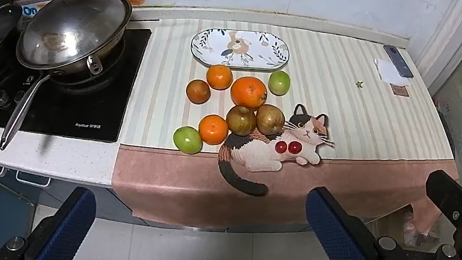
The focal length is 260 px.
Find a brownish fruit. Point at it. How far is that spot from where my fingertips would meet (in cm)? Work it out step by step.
Where the fingertips would meet: pixel (199, 180), depth ≈ 13.1 cm
Brownish fruit: pixel (240, 119), depth ≈ 53.2 cm
Ahead = object depth - fingertip depth = 53.2 - 13.1 = 40.1 cm
Right of the fingertips ≈ 8.5 cm
Down from the fingertips ≈ -2.3 cm
Straight-line distance = sqrt(ahead^2 + right^2 + down^2) = sqrt(40.1^2 + 8.5^2 + (-2.3)^2) = 41.1 cm
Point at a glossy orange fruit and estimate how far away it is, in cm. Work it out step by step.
Location: (212, 128)
Edges: (198, 129), (228, 129)
Apparent size = 228 - 198 = 30 px
Actual size ≈ 6.2 cm
Distance from the camera = focal length * actual size / apparent size = 260 * 6.2 / 30 = 53.7 cm
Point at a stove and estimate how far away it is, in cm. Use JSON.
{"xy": [82, 111], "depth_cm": 60.1}
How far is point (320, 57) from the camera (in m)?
0.721
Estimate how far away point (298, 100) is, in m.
0.625
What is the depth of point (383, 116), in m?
0.595
